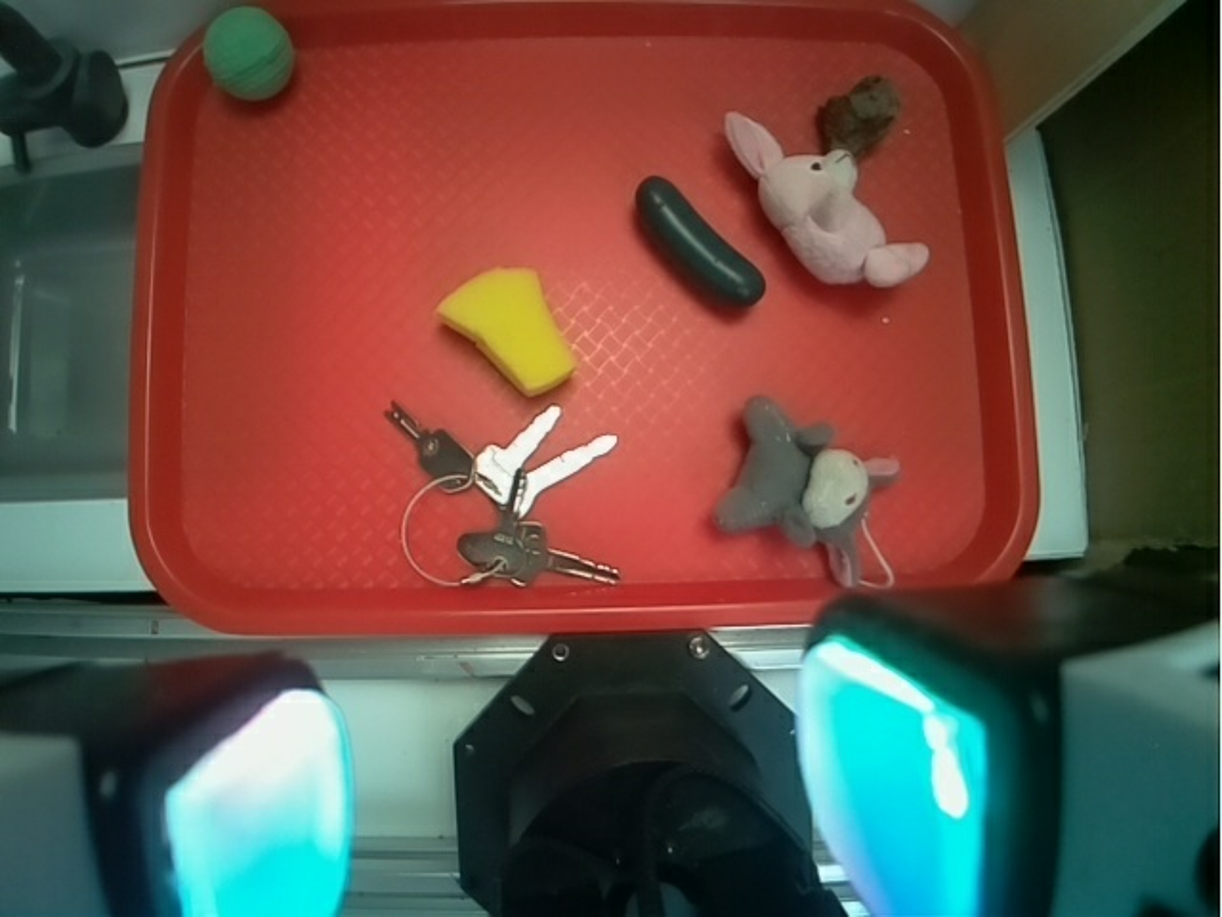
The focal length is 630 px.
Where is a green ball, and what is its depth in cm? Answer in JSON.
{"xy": [251, 50], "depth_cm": 26.6}
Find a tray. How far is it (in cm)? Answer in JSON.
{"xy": [289, 595], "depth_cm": 27.5}
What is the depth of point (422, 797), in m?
0.276
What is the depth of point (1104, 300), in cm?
28.6
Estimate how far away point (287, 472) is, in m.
0.282
